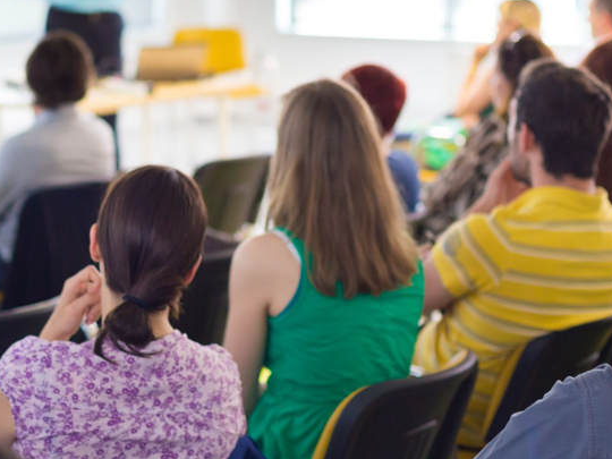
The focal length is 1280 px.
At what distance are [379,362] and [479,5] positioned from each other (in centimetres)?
765

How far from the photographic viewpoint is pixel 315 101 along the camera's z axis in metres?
2.61

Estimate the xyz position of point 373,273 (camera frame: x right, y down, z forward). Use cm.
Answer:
(13, 8, 247)

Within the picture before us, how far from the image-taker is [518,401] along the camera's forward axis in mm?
2550

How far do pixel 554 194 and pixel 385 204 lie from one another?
15.1 inches

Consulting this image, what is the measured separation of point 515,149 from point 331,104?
639 millimetres

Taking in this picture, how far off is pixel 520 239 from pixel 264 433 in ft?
2.17

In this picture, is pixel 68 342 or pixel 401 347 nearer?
pixel 68 342

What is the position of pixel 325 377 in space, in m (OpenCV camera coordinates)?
(0.04, 0.28, 2.46)

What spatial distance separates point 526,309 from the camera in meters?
2.69

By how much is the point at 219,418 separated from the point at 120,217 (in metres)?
0.32

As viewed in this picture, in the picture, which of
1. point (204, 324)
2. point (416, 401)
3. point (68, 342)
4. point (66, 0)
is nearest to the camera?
point (68, 342)

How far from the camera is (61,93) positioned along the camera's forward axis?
3.92 m

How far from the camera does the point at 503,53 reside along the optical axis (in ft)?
13.0

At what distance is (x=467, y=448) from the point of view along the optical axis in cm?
280

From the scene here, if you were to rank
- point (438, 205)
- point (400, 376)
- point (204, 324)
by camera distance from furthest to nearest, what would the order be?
point (438, 205)
point (204, 324)
point (400, 376)

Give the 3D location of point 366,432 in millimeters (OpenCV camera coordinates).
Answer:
(98, 333, 2125)

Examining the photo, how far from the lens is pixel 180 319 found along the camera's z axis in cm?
298

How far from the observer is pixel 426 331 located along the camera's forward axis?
3.00 m

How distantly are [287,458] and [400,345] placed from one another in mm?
312

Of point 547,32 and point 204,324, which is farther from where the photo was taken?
point 547,32

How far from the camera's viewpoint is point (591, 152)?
2.72 metres
